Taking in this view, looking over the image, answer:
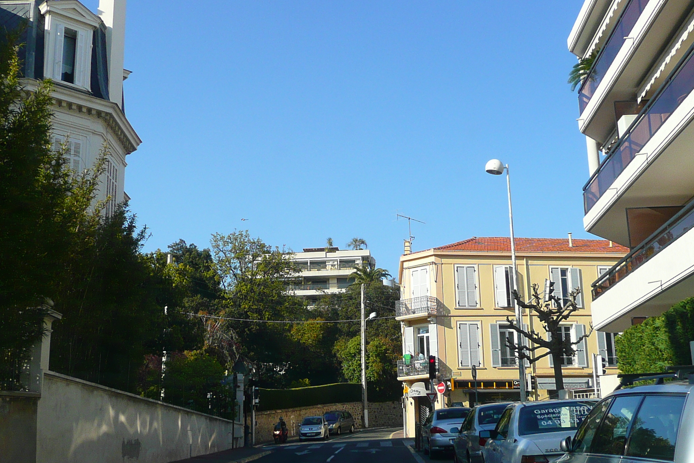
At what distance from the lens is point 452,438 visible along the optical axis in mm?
22440

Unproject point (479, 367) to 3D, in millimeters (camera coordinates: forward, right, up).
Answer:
(48438, 8180, -8412)

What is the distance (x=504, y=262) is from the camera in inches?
1976

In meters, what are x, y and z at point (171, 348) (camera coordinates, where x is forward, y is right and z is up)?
(28.87, -6.47, -4.32)

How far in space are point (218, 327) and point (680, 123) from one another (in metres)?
41.8

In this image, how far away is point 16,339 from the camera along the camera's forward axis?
1330 centimetres

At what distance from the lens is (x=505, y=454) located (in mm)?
10484

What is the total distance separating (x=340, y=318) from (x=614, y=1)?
55.3 metres

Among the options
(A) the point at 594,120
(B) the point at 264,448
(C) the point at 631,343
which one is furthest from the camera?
(B) the point at 264,448

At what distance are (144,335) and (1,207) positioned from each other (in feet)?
32.9

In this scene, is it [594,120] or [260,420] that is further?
[260,420]

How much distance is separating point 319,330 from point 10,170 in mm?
58996

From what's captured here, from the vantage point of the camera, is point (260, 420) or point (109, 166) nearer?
point (109, 166)

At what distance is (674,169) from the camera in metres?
19.6

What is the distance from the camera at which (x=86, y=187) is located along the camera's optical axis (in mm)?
19384

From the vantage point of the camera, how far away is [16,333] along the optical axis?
43.3 ft

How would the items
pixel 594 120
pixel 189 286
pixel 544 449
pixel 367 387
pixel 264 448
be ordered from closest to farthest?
pixel 544 449 < pixel 594 120 < pixel 264 448 < pixel 189 286 < pixel 367 387

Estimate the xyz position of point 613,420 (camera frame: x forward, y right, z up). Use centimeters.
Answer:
(623, 211, -149)

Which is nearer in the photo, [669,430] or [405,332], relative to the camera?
[669,430]

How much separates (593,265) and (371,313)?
24.9 metres

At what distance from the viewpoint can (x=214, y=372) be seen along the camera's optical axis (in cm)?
3400

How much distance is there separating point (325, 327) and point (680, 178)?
54.2m

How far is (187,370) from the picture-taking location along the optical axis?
31159mm
